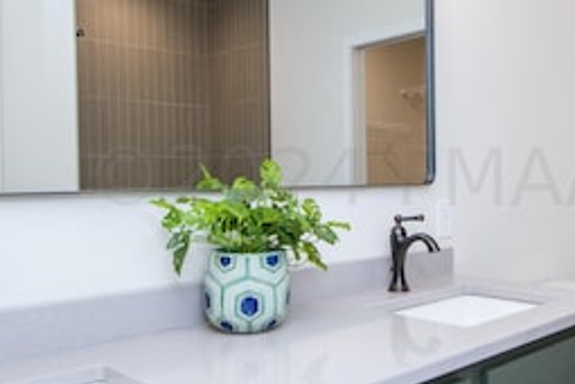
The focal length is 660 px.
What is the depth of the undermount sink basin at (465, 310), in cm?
177.2
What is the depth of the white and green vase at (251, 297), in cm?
129.7
